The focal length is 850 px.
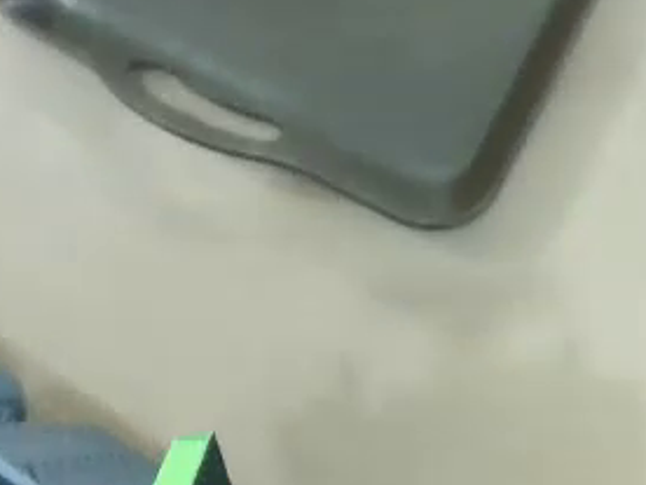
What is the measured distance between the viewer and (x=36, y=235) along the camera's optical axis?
0.426 metres

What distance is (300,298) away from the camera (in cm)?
39.6

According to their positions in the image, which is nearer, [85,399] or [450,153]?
[450,153]

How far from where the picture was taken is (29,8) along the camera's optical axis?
42.0cm

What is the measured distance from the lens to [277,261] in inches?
15.73

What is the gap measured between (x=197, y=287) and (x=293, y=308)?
0.158 feet

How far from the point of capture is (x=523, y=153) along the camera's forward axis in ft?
1.254

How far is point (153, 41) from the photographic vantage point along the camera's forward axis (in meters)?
0.420

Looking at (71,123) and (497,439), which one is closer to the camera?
(497,439)

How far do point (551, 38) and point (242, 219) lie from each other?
16.7 centimetres

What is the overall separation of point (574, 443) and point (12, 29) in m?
0.362

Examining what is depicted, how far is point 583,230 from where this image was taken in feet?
1.225

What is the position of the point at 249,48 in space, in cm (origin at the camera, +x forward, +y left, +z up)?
(40.8, 3.7, 9.5)

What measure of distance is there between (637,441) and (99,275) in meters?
0.269

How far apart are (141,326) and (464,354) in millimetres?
156

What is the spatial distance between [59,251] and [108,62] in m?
0.099

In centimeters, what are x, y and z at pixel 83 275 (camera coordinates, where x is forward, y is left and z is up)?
(41.8, 12.1, -1.7)

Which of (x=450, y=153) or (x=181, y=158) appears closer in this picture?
(x=450, y=153)

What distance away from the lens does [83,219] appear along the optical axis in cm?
42.1

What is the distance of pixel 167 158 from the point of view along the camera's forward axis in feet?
1.364

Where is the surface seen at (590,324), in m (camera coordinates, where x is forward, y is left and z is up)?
(0.369, -0.120, -0.038)
